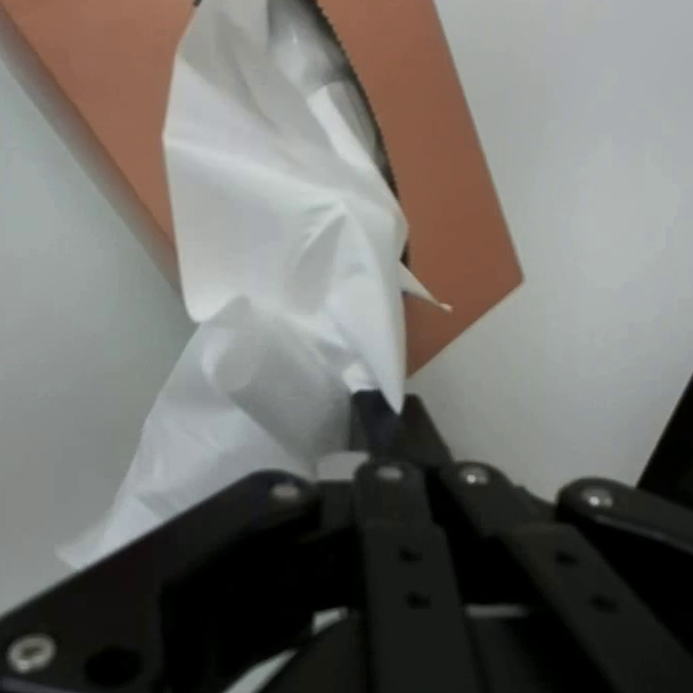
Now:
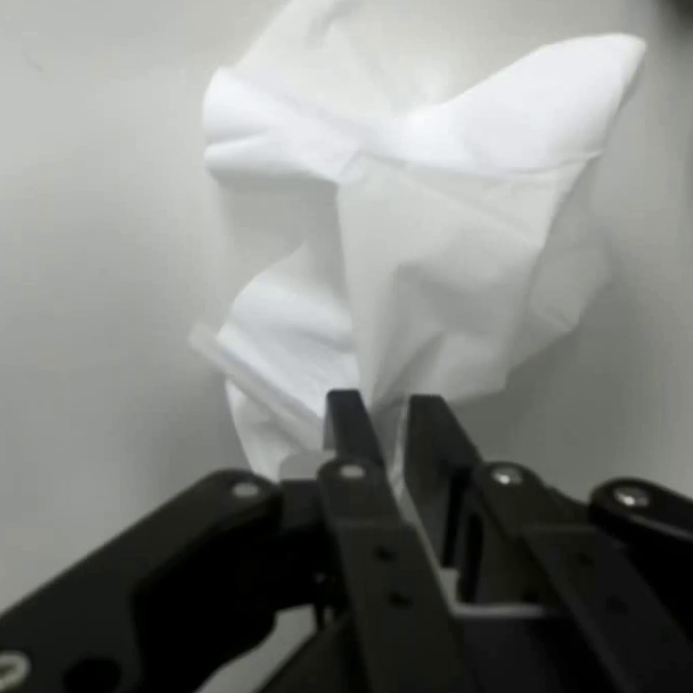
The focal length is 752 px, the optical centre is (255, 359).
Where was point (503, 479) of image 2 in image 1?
on the gripper
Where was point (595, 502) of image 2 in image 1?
on the gripper
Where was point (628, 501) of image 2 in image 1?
on the gripper
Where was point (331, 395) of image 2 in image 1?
moved
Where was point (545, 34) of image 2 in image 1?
out of view
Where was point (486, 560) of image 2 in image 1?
on the gripper
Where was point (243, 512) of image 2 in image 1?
on the gripper
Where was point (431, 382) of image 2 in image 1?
moved
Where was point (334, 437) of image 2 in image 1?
on the gripper
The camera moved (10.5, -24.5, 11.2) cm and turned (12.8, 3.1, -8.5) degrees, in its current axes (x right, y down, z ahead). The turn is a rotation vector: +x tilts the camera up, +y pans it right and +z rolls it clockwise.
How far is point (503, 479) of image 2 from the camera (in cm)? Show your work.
Match in image 1: it moves with the camera, so can't triangulate
Depth ≈ 12.7 cm
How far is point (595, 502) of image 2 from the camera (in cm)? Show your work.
Match in image 1: it moves with the camera, so can't triangulate
Depth ≈ 12.3 cm
